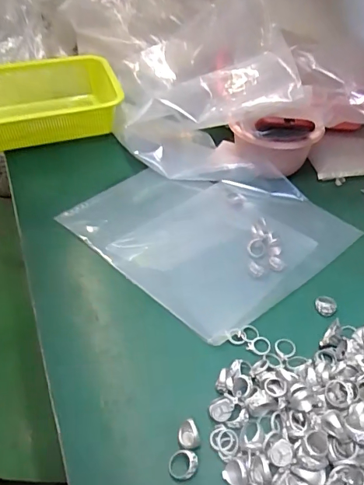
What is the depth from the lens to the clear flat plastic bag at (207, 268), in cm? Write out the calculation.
Opposite edges: (56, 217), (360, 235)
Physical size parallel to the image plane ~ 43.3 cm
Size in the image = sqrt((360 - 56)**2 + (235 - 217)**2) = 305 px
Focal length ~ 440 px
Depth = focal length * physical size / size in the image = 440 * 43.3 / 305 = 62.5 cm
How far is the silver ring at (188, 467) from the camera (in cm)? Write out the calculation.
Opposite edges: (183, 449), (183, 481)
Physical size parallel to the image plane ~ 2.8 cm
Size in the image = 481 - 449 = 32 px
Depth = focal length * physical size / size in the image = 440 * 2.8 / 32 = 38.5 cm
